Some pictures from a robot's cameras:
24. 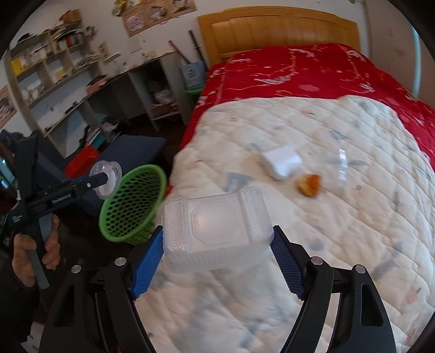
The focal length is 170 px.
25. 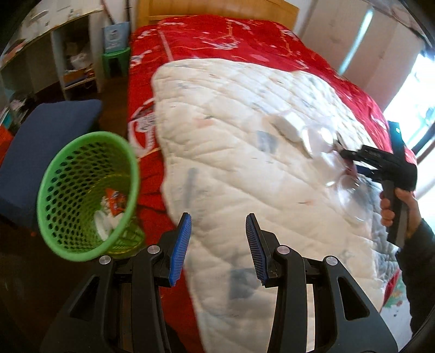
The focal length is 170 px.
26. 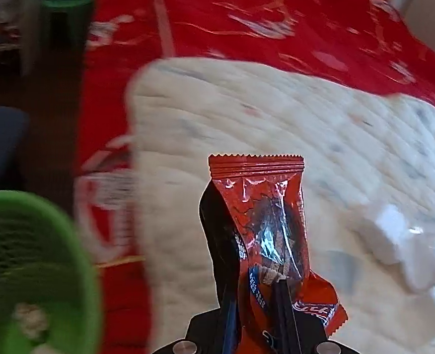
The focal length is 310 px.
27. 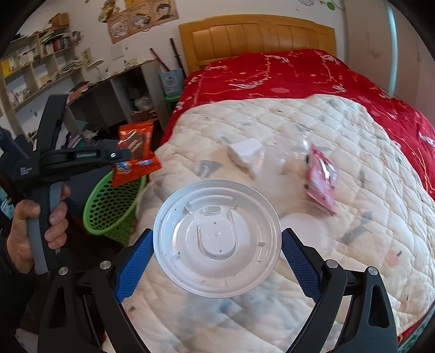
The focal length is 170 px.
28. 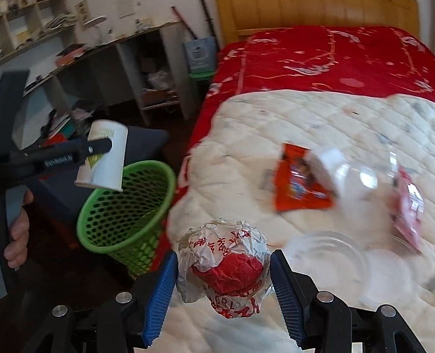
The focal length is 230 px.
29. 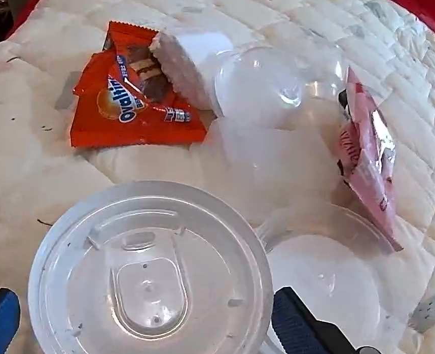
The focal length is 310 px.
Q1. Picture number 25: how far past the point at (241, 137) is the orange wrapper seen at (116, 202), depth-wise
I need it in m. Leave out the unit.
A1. 0.172

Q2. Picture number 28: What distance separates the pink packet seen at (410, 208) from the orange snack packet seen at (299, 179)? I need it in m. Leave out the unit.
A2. 0.160

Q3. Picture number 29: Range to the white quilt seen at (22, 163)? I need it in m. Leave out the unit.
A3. 0.152

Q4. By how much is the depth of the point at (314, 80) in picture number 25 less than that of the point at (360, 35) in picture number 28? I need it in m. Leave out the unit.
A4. 0.547

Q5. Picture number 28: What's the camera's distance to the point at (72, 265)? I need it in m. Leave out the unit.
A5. 0.909

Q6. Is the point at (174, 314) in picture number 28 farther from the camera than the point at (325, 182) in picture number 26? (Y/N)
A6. N.

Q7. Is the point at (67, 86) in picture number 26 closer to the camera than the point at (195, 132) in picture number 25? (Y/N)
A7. N.

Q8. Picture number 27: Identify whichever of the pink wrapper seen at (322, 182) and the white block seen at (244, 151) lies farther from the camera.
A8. white block

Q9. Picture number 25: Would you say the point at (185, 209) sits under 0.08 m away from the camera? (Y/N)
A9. N.

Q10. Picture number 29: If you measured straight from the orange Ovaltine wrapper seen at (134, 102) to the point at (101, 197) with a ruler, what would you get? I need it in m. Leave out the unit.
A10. 0.076

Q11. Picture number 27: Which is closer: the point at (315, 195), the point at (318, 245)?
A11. point at (318, 245)

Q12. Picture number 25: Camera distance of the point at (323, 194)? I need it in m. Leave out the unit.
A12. 0.217

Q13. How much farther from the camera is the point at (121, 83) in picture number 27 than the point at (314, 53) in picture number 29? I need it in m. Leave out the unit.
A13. 0.950

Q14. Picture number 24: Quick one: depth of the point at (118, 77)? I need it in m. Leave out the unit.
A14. 1.203

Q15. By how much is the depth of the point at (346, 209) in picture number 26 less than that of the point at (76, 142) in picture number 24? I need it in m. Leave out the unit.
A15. 1.122

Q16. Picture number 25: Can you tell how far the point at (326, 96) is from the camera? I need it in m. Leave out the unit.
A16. 0.537

